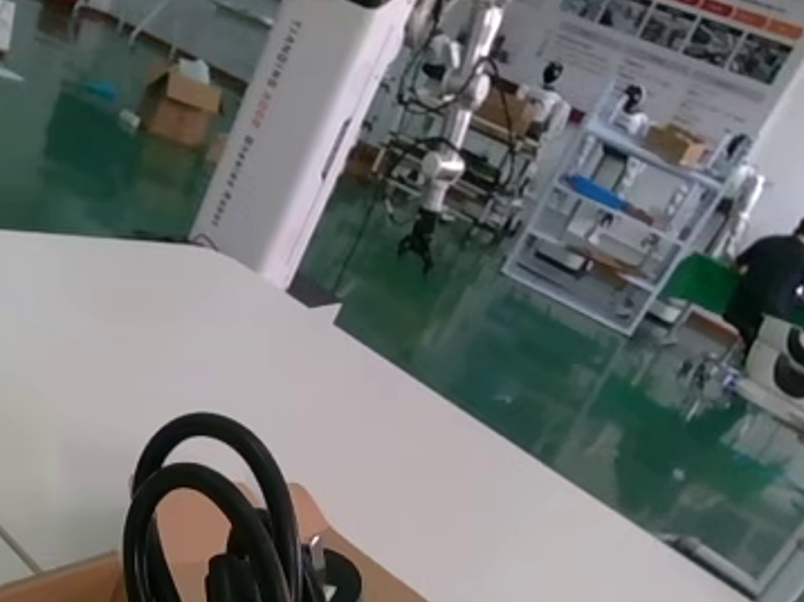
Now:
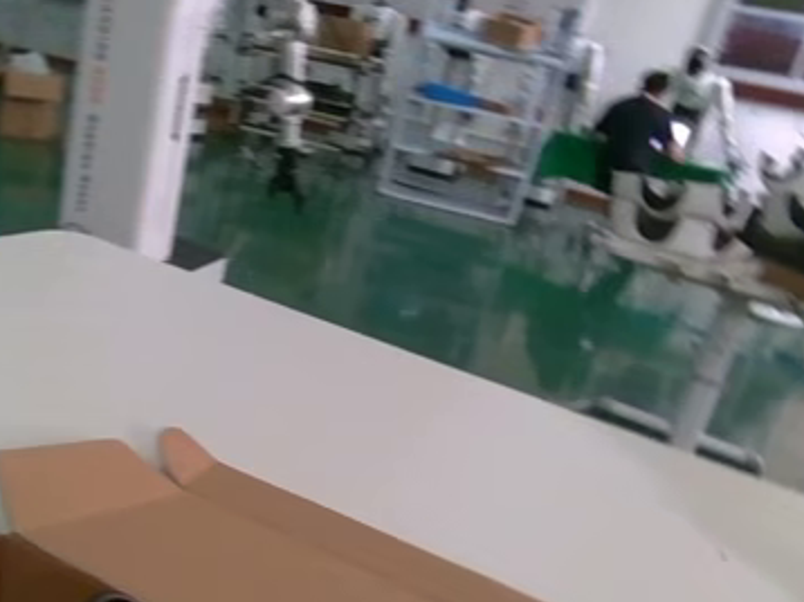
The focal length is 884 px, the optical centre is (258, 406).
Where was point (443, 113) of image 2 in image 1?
[585, 208]
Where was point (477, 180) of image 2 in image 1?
[604, 283]
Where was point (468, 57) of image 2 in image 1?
[624, 159]
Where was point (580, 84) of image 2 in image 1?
[733, 211]
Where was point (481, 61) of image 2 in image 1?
[636, 166]
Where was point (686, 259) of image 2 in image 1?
out of view
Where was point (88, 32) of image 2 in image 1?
[267, 57]
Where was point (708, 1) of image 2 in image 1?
out of view
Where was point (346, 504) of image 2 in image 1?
out of view
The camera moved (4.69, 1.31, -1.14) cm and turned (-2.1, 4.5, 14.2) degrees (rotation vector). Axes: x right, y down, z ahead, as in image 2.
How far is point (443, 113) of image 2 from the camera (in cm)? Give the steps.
In image 1: (585, 208)
Lens distortion: small
With the camera's turn undone = (585, 208) rotated by (2.1, -4.5, -14.2) degrees = (451, 114)
Shift in x = 451 - 443 = 8 px, too small to triangulate
Estimated depth ~ 567.6 cm
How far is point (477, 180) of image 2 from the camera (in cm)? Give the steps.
In image 1: (604, 283)
Lens distortion: small
With the camera's turn undone = (604, 283) rotated by (2.1, -4.5, -14.2) degrees = (486, 182)
Shift in x = 486 - 477 = 9 px, too small to triangulate
Estimated depth ~ 568.1 cm
